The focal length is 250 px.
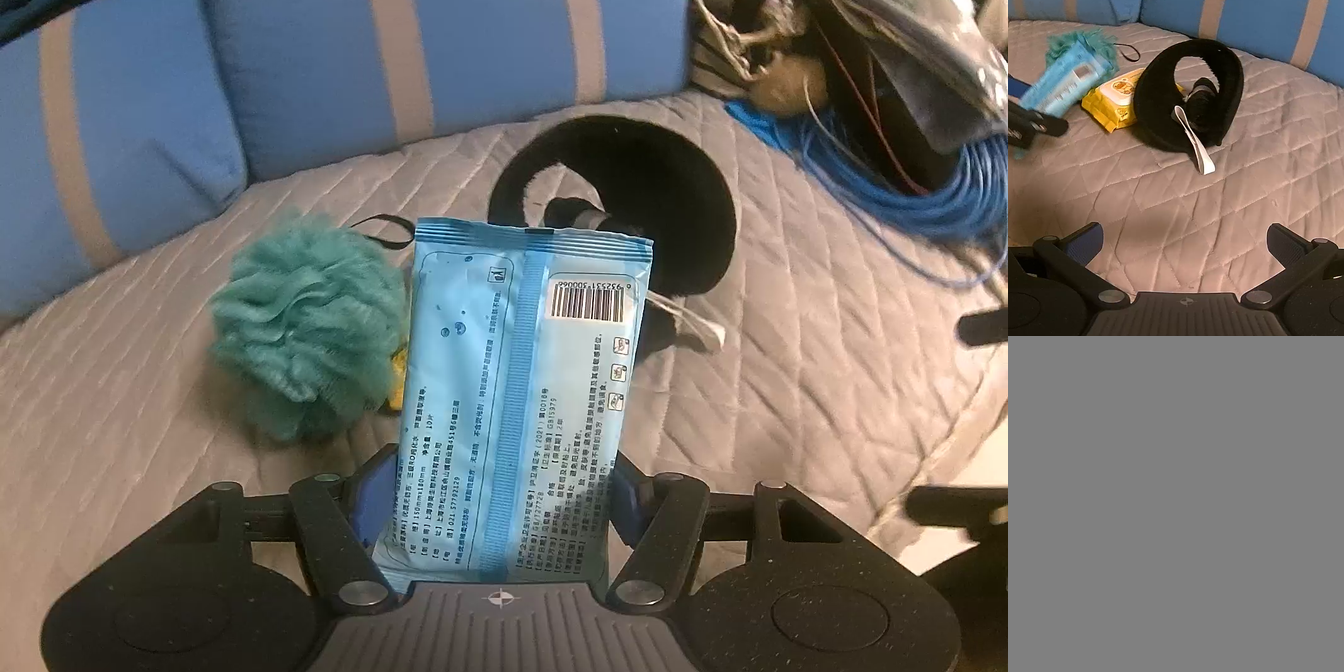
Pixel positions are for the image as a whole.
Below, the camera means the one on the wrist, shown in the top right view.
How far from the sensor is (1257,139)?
1.141 feet

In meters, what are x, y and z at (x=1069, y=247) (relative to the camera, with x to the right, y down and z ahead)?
(-0.043, 0.032, 0.092)

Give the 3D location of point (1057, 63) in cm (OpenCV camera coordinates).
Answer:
(-12.4, -10.7, 22.4)

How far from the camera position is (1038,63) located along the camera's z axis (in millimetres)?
446

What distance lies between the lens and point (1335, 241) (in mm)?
254

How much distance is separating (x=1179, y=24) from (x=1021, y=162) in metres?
0.47

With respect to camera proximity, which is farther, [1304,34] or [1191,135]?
[1304,34]

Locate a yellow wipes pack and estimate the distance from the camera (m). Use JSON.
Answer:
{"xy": [1114, 99], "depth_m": 0.324}

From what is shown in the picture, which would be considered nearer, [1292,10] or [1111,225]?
[1111,225]

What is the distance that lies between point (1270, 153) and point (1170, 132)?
142 mm

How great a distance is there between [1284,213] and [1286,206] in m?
0.01

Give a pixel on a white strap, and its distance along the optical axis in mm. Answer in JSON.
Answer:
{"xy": [1198, 143], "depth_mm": 303}

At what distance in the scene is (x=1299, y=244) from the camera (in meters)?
0.10

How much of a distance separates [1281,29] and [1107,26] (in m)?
0.43

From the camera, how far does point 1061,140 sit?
1.057ft

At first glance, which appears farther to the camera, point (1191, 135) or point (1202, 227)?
point (1191, 135)

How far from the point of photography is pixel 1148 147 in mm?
327

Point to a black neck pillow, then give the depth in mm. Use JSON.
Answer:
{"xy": [1156, 109], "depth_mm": 315}

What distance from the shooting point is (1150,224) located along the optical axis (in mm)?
259

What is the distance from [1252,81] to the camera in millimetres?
445
